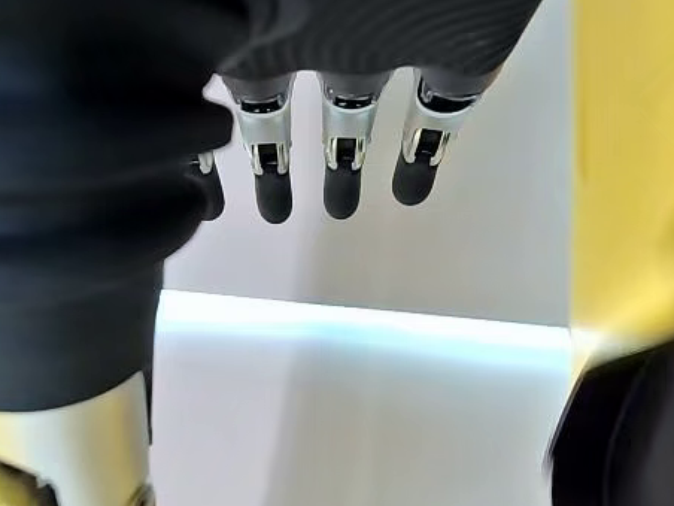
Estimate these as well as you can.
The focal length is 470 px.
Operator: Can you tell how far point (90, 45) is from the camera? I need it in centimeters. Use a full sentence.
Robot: The depth of point (90, 45) is 4.6 cm.
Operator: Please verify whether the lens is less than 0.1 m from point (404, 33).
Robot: yes
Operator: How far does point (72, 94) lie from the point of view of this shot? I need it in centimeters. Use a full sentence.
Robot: The estimated depth of point (72, 94) from the camera is 4.6 cm.
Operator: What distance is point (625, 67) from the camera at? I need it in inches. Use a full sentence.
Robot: The distance between the lens and point (625, 67) is 8.2 in.
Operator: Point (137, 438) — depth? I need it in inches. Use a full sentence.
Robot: From the viewpoint of this photo, point (137, 438) is 2.9 in away.
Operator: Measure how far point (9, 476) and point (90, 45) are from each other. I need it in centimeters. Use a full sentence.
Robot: Between point (9, 476) and point (90, 45), the distance is 6.1 cm.
